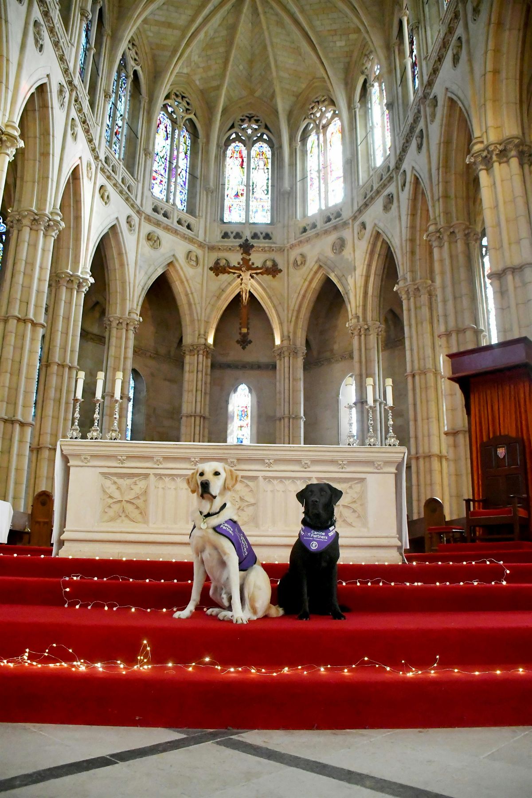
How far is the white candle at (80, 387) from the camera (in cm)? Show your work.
Edge pixels: (81, 370), (78, 399)
True span ≈ 40.2 cm
Apparent span = √((81 - 78)² + (399 - 370)²) = 29 px
Focal length ≈ 610 px
Depth = focal length · true span / apparent span = 610 · 40.2 / 29 = 845.6 cm
